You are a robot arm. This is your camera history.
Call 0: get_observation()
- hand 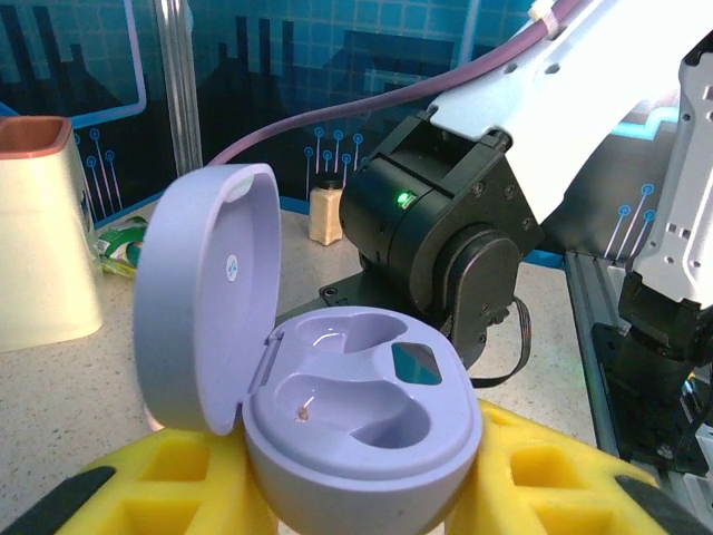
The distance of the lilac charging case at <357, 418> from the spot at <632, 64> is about 196 millimeters.
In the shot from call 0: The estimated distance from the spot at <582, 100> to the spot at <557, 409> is 343 millimeters.
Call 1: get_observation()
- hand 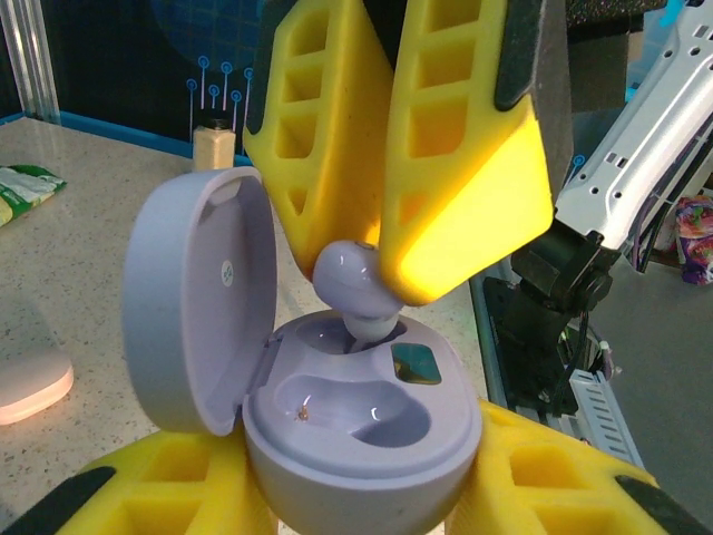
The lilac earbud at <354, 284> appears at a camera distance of 78 millimeters.
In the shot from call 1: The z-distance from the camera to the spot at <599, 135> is 648 millimeters.
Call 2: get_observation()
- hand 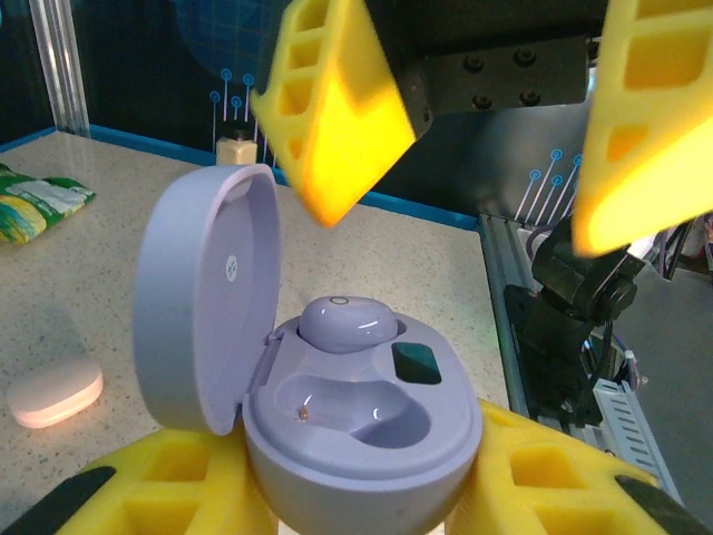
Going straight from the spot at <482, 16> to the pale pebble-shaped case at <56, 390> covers 348 millimeters.
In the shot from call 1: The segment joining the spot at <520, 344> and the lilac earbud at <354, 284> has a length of 433 millimeters.
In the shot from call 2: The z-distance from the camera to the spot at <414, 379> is 79 millimeters.
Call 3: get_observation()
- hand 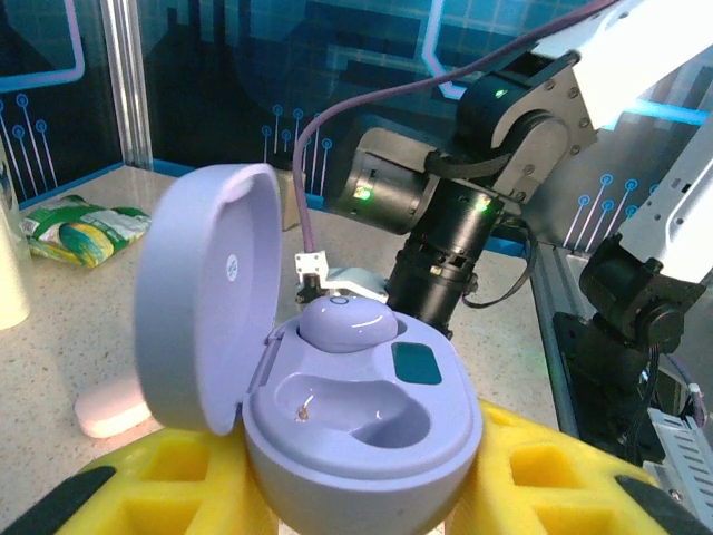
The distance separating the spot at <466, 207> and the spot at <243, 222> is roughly 235 millimeters.
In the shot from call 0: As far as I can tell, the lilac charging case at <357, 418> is 72 millimeters from the camera.
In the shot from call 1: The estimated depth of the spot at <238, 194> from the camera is 78 millimeters.
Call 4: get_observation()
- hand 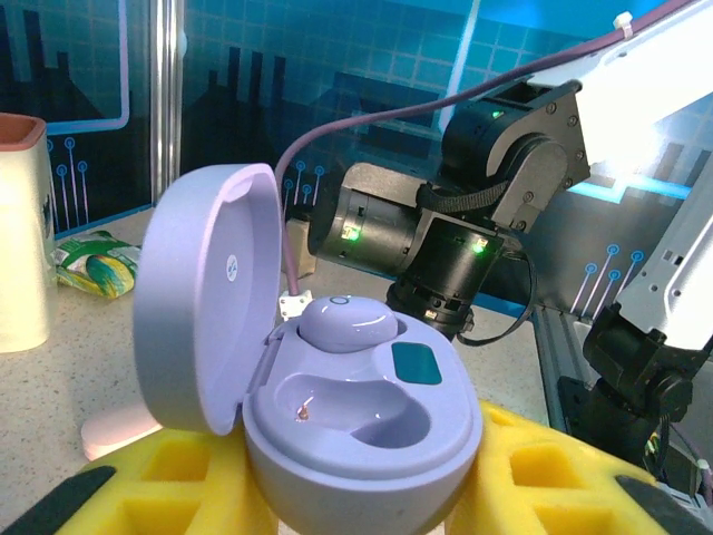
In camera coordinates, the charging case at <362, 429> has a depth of 69 millimeters.
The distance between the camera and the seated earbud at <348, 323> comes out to 81 millimeters.
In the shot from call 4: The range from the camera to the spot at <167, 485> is 58 millimeters.
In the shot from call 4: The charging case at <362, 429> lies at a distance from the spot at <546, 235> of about 700 millimeters.
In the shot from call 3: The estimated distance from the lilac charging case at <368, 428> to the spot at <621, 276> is 391 millimeters.
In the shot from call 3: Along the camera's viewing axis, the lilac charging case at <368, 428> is 70 millimeters out.
